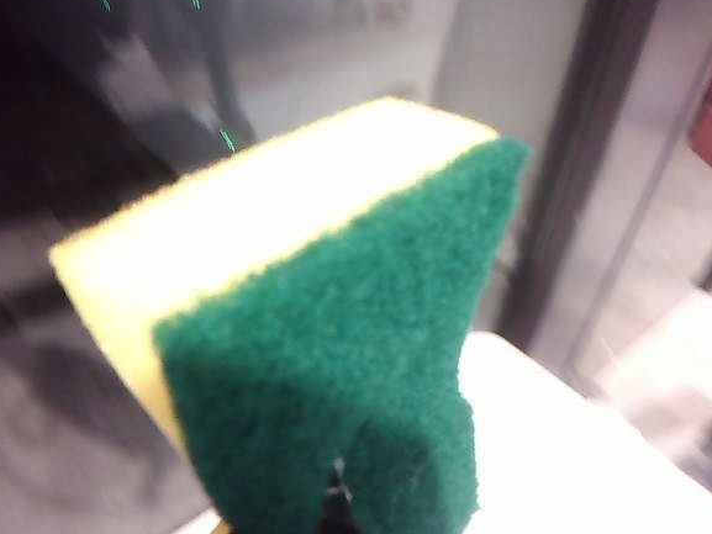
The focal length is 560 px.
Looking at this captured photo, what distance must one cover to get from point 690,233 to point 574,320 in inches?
59.55

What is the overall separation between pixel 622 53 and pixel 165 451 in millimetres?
761

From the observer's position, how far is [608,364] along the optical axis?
1793 mm

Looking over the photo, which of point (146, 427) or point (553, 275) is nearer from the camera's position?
point (146, 427)

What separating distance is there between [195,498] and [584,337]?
951 mm

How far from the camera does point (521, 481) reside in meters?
0.732

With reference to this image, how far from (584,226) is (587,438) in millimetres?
341

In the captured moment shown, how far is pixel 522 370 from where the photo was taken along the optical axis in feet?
2.864

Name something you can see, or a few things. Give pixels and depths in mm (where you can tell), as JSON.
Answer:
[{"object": "glass", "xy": [63, 149]}, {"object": "sponge", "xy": [322, 321]}, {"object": "white table", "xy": [569, 456], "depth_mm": 762}]

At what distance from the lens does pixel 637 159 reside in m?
0.922

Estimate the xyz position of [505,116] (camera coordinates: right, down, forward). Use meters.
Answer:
(0.202, -0.203, 0.755)

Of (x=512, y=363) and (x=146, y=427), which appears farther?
(x=512, y=363)

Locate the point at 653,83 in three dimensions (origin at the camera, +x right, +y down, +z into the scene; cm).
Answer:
(42.6, -26.4, 80.3)

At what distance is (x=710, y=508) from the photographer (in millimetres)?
711

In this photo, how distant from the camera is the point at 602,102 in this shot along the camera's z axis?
0.796 metres

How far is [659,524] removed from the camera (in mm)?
693

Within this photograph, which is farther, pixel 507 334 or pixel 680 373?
pixel 680 373

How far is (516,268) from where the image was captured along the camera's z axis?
0.974m
